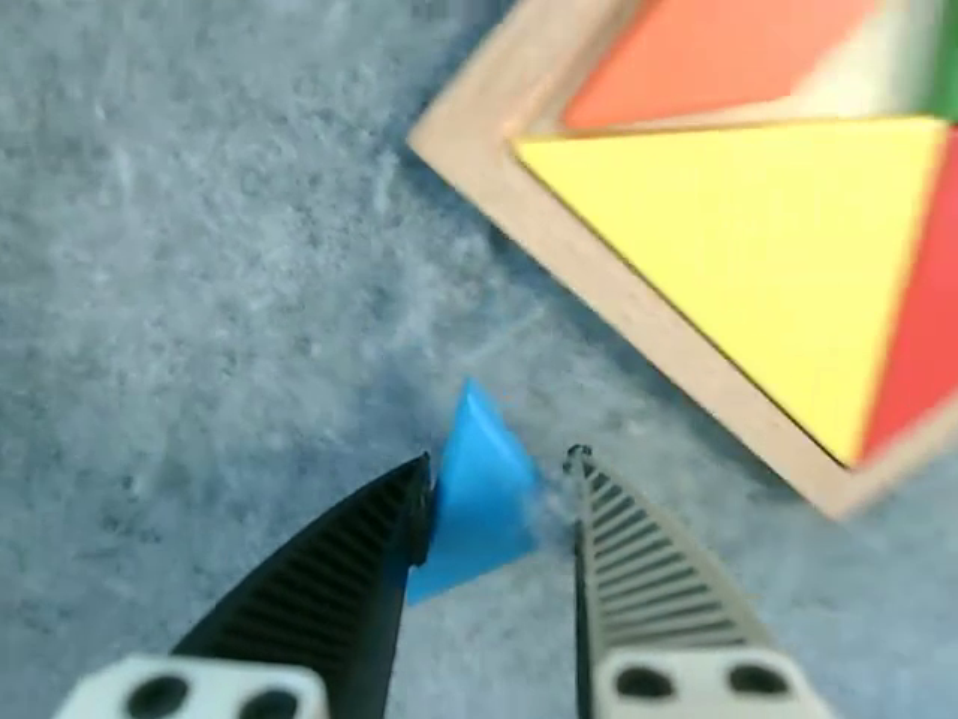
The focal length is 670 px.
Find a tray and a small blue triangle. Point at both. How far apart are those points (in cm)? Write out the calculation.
Tray: at (629, 307), depth ≈ 12.1 cm
Small blue triangle: at (476, 517), depth ≈ 12.6 cm
Offset across the image ≈ 4.7 cm
Depth offset = 12.6 − 12.1 = 0.5 cm
Distance = √(offset across the image² + depth offset²) = √(4.7² + 0.5²) = 4.7 cm
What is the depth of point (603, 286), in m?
0.12
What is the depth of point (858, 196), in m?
0.11
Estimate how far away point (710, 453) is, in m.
0.15
